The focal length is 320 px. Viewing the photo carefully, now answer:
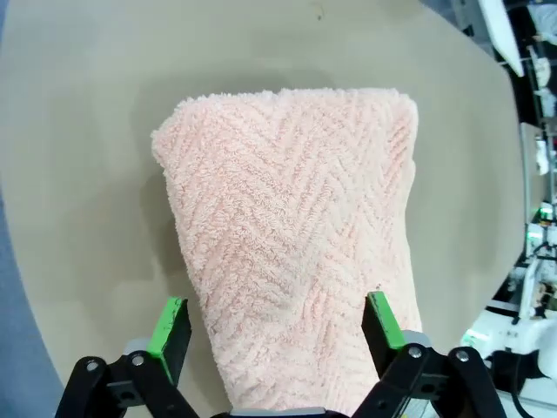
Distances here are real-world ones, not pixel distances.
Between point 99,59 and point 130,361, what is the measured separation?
0.164 metres

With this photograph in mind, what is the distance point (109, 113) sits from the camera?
158 millimetres

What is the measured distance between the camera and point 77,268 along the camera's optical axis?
15.2 centimetres

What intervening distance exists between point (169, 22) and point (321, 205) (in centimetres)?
15.5

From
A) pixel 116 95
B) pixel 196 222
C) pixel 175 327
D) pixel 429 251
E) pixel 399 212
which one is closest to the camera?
pixel 175 327

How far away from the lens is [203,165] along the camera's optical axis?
0.135 metres

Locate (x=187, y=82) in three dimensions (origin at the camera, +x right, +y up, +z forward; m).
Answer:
(-0.058, 0.085, 0.186)

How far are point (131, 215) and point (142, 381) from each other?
0.114m

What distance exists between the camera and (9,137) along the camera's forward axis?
123mm

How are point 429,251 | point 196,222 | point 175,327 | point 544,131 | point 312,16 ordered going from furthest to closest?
point 544,131 → point 429,251 → point 312,16 → point 196,222 → point 175,327

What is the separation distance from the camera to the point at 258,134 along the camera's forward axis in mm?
143

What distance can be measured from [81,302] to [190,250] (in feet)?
0.270

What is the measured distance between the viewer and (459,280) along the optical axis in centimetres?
45.4

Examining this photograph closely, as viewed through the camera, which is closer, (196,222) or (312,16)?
(196,222)

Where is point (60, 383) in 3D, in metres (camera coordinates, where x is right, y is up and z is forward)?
(-0.133, -0.104, 0.141)

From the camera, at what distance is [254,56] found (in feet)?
0.701

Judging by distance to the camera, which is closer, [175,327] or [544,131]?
[175,327]

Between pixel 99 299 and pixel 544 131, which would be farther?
pixel 544 131

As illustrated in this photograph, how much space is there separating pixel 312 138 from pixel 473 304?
1.828ft

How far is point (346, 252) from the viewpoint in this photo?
0.578 ft

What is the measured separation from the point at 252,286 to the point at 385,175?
10.8cm

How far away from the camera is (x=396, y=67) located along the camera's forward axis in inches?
12.80

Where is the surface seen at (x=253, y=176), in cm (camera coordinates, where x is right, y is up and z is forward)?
(-1.1, 1.7, 14.4)
